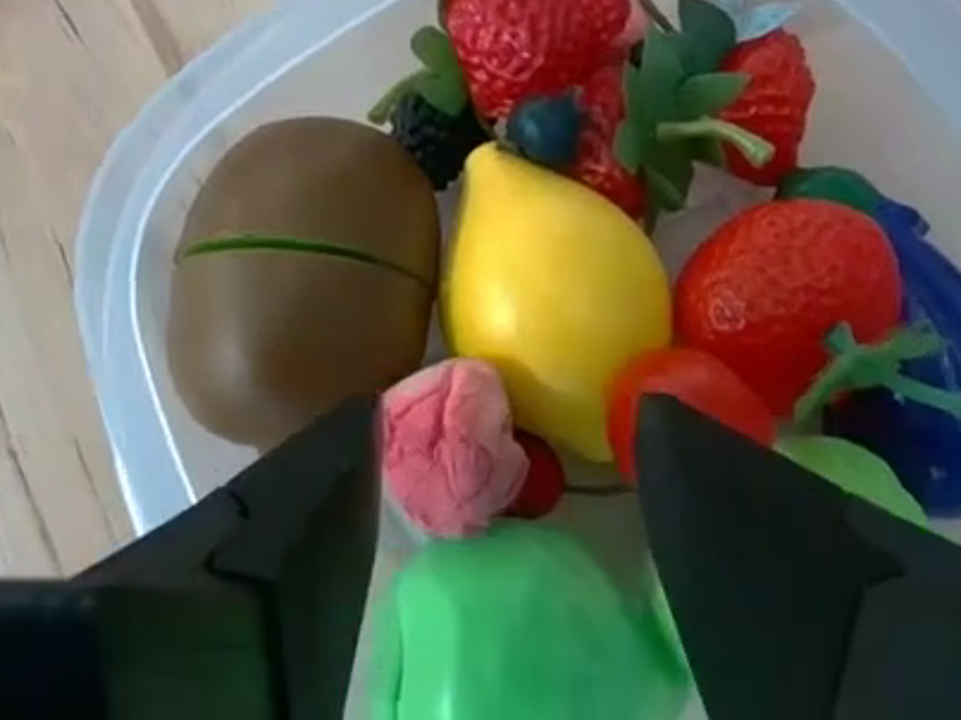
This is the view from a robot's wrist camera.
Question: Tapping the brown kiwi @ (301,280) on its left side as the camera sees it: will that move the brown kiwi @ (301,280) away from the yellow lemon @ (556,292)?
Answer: no

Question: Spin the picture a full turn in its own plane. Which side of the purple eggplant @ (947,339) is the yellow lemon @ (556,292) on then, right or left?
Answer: left

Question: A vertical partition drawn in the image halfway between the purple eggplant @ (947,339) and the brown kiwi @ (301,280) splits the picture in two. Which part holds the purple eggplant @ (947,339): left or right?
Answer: right

